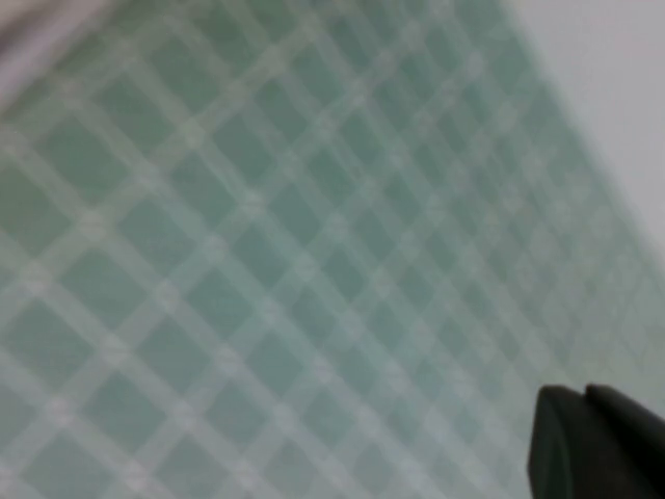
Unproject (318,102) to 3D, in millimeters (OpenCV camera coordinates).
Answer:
(-3, -92, 373)

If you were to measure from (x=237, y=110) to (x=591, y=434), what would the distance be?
283 millimetres

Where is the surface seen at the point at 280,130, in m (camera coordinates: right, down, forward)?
(-0.025, -0.072, 0.357)

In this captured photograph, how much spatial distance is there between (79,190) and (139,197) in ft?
0.09

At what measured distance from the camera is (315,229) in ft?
1.22

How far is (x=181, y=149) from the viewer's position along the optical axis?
0.32 m

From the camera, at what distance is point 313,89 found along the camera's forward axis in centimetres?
37.1

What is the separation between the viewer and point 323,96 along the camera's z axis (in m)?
0.38

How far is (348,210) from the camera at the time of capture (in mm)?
387

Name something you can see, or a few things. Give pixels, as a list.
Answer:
- table (261,261)

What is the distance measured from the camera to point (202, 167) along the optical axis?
32.9cm

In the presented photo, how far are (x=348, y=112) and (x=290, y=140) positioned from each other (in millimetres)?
48

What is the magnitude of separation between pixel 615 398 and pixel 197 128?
265mm

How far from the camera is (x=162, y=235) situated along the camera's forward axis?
1.036 feet

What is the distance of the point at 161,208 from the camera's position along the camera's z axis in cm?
31.6
